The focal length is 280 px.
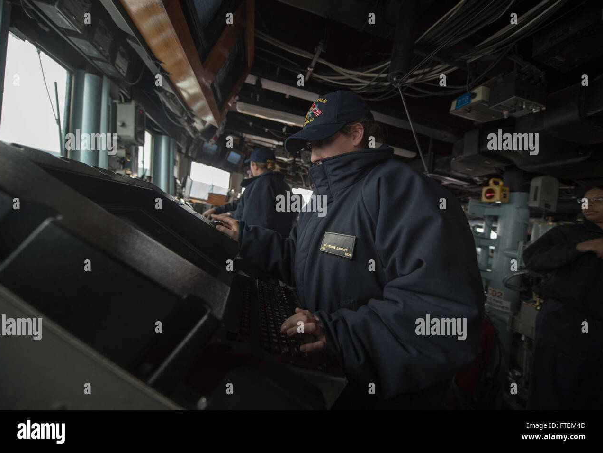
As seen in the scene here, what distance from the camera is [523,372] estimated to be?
2.81 meters

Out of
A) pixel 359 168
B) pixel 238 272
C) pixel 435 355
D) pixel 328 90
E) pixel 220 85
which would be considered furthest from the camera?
pixel 328 90

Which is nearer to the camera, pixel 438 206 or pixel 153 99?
pixel 438 206

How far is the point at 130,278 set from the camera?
1.40 ft

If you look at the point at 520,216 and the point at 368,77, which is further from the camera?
the point at 520,216

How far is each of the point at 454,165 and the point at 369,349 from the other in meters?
3.78

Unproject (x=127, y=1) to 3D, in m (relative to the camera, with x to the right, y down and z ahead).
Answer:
(-0.71, -0.92, 1.15)

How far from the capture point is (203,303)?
45cm

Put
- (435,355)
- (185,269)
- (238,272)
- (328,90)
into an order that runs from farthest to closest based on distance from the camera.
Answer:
(328,90) > (238,272) > (435,355) > (185,269)

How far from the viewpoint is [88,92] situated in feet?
7.02

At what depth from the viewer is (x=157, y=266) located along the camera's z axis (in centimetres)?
45

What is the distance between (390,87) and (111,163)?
262cm

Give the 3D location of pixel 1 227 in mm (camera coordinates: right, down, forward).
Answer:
(-440, 1, 412)

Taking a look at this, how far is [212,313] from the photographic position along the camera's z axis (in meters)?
0.44

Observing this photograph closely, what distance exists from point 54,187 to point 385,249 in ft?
2.49

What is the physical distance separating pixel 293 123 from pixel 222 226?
2483mm

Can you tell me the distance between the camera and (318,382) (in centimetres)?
60

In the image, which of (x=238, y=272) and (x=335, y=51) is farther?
(x=335, y=51)

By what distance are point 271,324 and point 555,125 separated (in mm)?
2851

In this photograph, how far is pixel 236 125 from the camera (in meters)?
5.12

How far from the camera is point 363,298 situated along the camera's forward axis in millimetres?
902

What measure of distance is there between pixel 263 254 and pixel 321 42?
184cm
